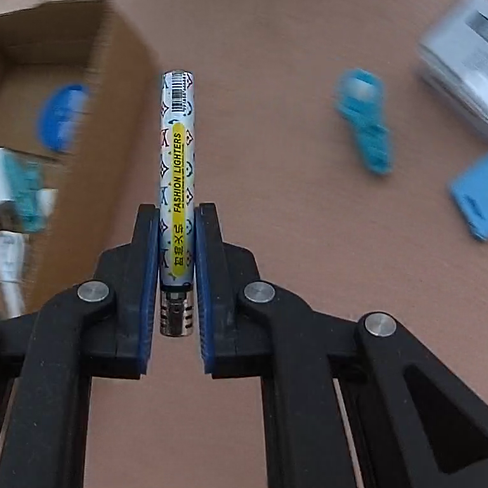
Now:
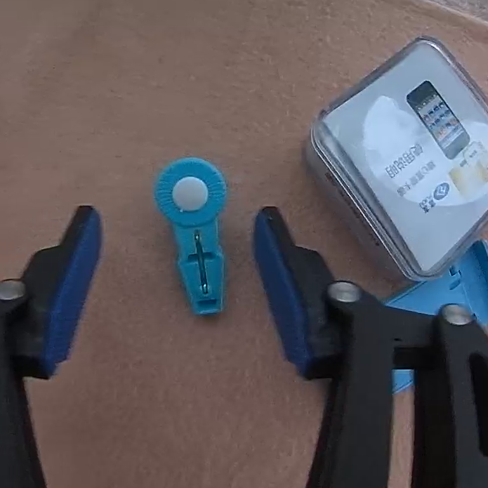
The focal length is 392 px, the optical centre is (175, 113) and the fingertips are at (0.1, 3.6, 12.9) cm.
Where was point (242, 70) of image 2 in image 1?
[370, 31]
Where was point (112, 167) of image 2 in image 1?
[302, 101]
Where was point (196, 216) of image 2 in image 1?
[368, 106]
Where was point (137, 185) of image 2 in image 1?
[322, 107]
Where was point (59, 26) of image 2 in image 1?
[238, 22]
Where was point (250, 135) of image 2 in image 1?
[384, 68]
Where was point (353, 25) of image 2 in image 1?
out of view
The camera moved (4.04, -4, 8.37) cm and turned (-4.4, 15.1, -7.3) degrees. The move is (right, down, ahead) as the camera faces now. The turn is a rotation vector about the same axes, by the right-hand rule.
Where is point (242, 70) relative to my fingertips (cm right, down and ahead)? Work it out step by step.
Match in image 1: (370, 31)
Lens distortion: too large to triangulate
Estimated depth ≈ 15.8 cm
Right of the camera = (x - centre x) × depth / focal length = (242 - 175) × 15.8 / 392 = 2.7 cm
Down from the camera = (y - centre y) × depth / focal length = (70 - 113) × 15.8 / 392 = -1.7 cm
Offset = (right, down, depth) - fingertips = (2.7, -1.7, 15.8) - (0.1, 3.6, 12.9) = (2.6, -5.3, 2.9) cm
Would the fingertips close on that exact spot? no
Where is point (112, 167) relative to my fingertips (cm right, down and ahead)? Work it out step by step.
Match in image 1: (302, 101)
Lens distortion: small
Corrected for the turn = (302, 101) rotated by (4.4, -15.1, 7.3) degrees = (197, 81)
Shift in y = 81 - 167 = -86 px
Pixels from centre = 81 - 113 = -32 px
Depth = (focal length × move down - pixels from centre × move ahead) / shift = (392 × (-4) - (-32) × 8.37) / (-86) = (-1568 - (-267.84)) / (-86) = -1300.16 / (-86) = 15.1 cm
Right of the camera = (x - centre x) × depth / focal length = (112 - 175) × 15.1 / 392 = -2.4 cm
Down from the camera = (y - centre y) × depth / focal length = (167 - 113) × 15.1 / 392 = 2.1 cm
Offset = (right, down, depth) - fingertips = (-2.4, 2.1, 15.1) - (0.1, 3.6, 12.9) = (-2.5, -1.5, 2.2) cm
Would the fingertips close on that exact spot? no
